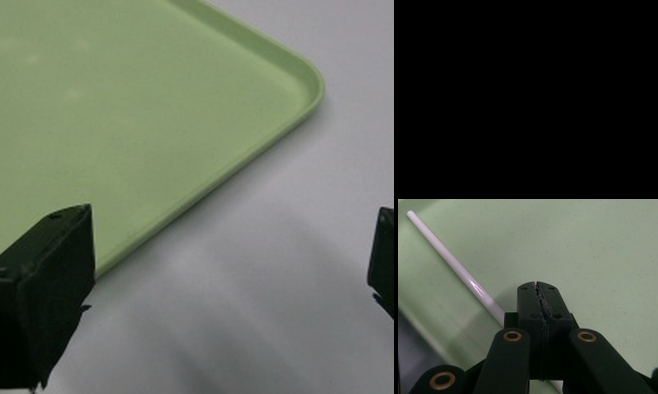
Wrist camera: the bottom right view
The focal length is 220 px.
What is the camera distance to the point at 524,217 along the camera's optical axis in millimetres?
138

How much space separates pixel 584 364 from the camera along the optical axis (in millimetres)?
61

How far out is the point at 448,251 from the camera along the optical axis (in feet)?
0.40

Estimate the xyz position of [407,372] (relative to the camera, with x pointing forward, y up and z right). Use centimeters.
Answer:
(9.7, -3.4, -5.4)

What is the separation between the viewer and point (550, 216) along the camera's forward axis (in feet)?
0.46

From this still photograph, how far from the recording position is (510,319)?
84 mm

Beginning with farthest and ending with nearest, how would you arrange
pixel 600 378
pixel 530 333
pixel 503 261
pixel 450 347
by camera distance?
pixel 503 261 > pixel 450 347 > pixel 530 333 > pixel 600 378

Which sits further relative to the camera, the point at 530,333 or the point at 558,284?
the point at 558,284

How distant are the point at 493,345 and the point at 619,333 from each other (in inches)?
3.22

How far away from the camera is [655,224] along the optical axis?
153mm

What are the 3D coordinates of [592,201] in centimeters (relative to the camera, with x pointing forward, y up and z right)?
(15.2, 6.6, 4.4)

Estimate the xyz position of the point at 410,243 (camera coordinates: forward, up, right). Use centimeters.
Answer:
(11.9, 3.0, -6.6)

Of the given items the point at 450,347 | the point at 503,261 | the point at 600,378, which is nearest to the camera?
the point at 600,378

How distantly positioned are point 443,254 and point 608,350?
0.10m

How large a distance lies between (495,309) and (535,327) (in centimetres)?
4.3

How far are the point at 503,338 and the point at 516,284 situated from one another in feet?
0.18

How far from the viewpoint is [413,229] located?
0.12 m

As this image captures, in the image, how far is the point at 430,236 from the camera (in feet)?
0.40

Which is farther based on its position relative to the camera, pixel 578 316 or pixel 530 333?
pixel 578 316

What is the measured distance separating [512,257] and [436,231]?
0.05m

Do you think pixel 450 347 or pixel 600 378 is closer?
pixel 600 378

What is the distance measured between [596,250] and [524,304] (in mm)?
76

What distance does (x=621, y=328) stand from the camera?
0.12 m
